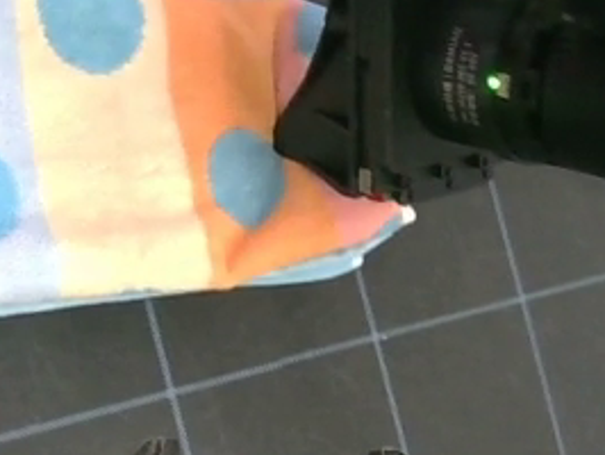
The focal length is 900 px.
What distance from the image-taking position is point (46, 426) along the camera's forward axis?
12.73 inches

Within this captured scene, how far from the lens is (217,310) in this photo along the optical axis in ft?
1.236

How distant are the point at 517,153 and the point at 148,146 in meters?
0.149

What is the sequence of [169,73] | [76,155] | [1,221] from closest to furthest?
[1,221] → [76,155] → [169,73]

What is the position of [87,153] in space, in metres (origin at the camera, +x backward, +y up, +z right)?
(-0.346, 0.027, -0.082)

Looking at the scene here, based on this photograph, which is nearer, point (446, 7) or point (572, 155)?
point (572, 155)

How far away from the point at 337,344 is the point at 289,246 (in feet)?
0.184

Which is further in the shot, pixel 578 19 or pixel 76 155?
pixel 76 155

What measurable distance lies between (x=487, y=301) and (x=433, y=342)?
4.6cm

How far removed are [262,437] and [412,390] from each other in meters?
0.088

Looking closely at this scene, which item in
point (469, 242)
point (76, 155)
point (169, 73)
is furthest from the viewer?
point (469, 242)

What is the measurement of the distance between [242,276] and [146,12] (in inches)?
4.44

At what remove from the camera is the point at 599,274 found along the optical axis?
52.1 centimetres

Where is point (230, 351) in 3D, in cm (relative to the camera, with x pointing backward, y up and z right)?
(-37.5, -5.3, -3.0)

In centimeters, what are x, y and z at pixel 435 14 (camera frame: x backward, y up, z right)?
(-30.0, 6.7, 4.3)

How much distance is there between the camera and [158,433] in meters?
0.346

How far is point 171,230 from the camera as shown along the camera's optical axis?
1.170ft

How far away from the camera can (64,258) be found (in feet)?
1.079

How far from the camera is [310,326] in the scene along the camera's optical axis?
40.0cm

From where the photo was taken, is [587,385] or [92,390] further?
[587,385]

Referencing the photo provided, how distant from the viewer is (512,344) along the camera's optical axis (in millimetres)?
468

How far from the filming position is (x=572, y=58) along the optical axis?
0.854ft

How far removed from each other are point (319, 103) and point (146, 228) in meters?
0.082
